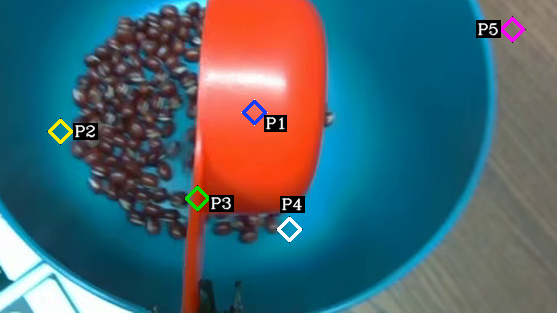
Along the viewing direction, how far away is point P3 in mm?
94
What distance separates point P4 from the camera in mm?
197
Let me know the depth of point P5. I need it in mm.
310
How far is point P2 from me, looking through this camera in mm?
178
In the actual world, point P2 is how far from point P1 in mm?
110
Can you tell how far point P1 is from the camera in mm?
104
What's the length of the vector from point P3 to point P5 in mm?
279
